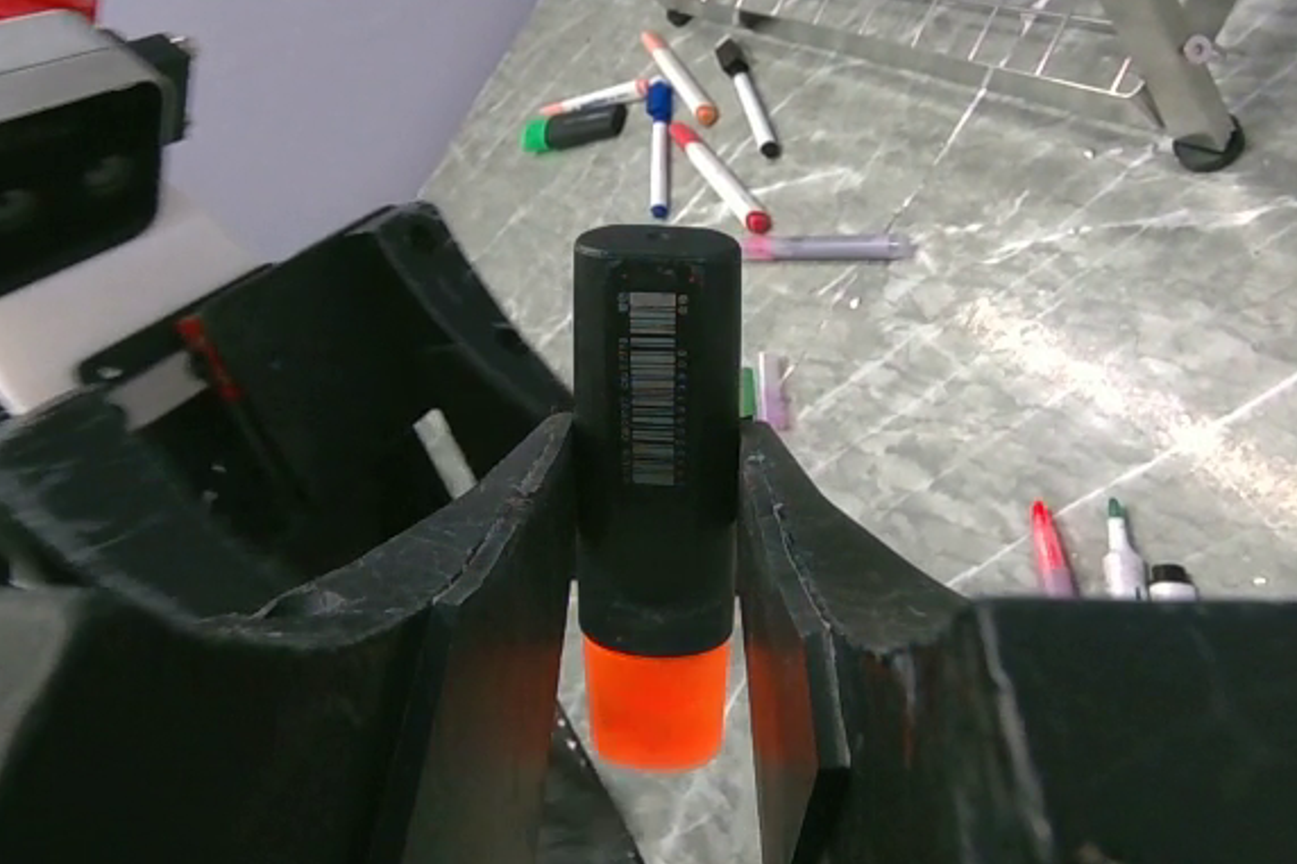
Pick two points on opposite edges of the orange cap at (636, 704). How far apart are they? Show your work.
Real size ≈ 2.3 cm
Opposite edges: (589, 704), (723, 706)
Size in the image = sqrt((723 - 589)^2 + (706 - 704)^2) = 134 px
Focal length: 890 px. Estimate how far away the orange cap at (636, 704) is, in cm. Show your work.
Depth = focal length * real size / size in the image = 890 * 2.3 / 134 = 15.3 cm
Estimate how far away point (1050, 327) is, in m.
0.354
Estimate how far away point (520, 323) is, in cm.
62.2
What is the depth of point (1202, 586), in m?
0.286
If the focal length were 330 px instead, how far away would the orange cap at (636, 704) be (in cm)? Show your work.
Depth = focal length * real size / size in the image = 330 * 2.3 / 134 = 5.7 cm
